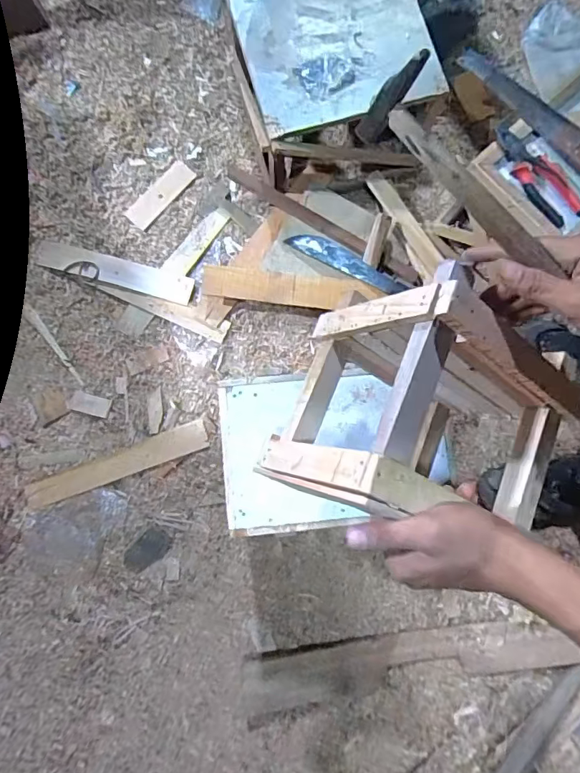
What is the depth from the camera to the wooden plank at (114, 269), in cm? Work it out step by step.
Edge pixels: (35, 251), (192, 292)
Real size across the view ~ 32.6 cm
Size in the image = sqrt((192 - 35)**2 + (292 - 251)**2) = 162 px
Focal length ~ 470 px
Distance = focal length * real size / size in the image = 470 * 32.6 / 162 = 94.6 cm
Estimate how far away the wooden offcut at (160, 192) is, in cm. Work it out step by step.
Edge pixels: (188, 166), (132, 224)
Real size across the view ~ 16.6 cm
Size in the image = sqrt((188 - 132)**2 + (224 - 166)**2) = 81 px
Distance = focal length * real size / size in the image = 470 * 16.6 / 81 = 96.3 cm
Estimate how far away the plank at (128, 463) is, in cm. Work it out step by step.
Edge pixels: (26, 501), (209, 431)
Real size across the view ~ 35.8 cm
Size in the image = sqrt((209 - 26)**2 + (501 - 431)**2) = 196 px
Distance = focal length * real size / size in the image = 470 * 35.8 / 196 = 85.8 cm
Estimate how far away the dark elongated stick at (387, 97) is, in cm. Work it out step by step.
Edge pixels: (422, 49), (363, 144)
Real size across the view ~ 8.1 cm
Size in the image = sqrt((422 - 363)**2 + (144 - 49)**2) = 112 px
Distance = focal length * real size / size in the image = 470 * 8.1 / 112 = 34.0 cm
